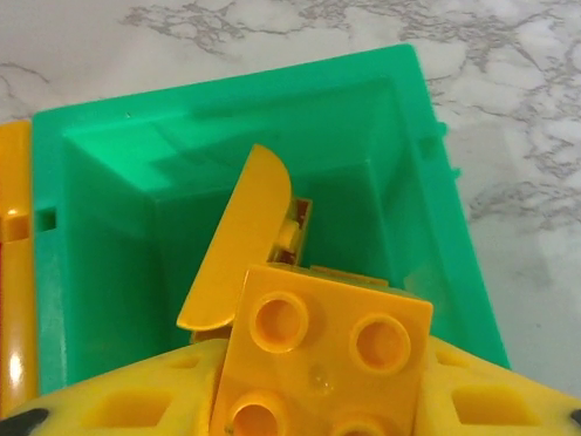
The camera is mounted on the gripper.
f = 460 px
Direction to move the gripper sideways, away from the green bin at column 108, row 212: right.
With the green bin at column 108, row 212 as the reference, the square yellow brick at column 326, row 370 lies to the right in the picture.
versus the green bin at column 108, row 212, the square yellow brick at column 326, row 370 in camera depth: closer
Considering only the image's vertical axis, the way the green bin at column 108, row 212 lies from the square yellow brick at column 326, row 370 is up.
